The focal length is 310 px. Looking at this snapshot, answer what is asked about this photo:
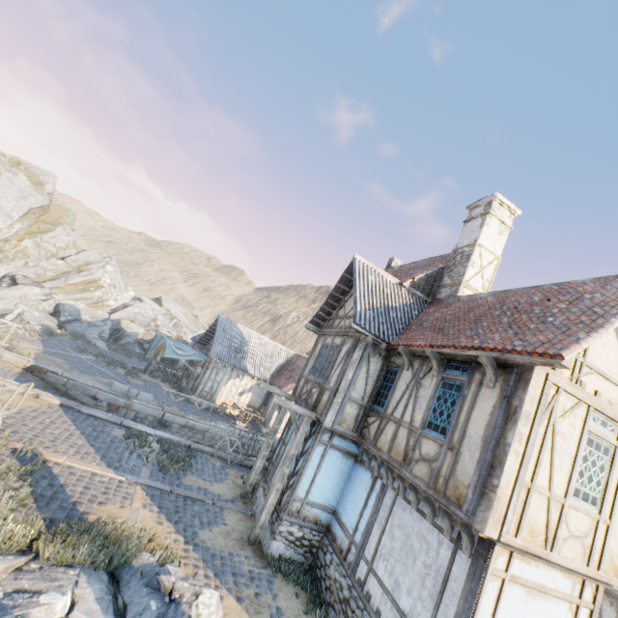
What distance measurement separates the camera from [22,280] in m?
26.3

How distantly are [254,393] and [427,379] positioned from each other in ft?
61.0

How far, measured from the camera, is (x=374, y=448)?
27.4 ft

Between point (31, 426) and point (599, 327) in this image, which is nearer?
point (599, 327)

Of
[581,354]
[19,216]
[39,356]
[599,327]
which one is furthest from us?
[19,216]

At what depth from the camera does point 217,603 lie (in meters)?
6.16

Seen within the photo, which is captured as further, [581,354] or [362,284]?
[362,284]

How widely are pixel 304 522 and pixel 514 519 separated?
6121 millimetres

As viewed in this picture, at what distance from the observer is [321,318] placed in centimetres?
1348

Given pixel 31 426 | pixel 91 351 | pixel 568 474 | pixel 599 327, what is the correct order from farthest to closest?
pixel 91 351 > pixel 31 426 > pixel 568 474 > pixel 599 327

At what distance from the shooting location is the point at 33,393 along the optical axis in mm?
11711

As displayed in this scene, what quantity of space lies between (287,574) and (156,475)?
518 cm

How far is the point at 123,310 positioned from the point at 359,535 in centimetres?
3222

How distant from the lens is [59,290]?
2805cm

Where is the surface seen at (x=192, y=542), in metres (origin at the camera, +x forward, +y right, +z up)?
(8.02, -3.02, -6.06)

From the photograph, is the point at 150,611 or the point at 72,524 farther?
the point at 72,524

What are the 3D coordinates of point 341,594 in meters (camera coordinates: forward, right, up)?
(7.54, 0.79, -6.96)

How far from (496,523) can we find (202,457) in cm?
1173

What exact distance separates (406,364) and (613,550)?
5221mm

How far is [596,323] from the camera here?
17.8ft

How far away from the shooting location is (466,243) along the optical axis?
12.6m

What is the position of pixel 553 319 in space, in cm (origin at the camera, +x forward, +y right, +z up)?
(640, 507, -21)

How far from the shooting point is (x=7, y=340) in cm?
1528
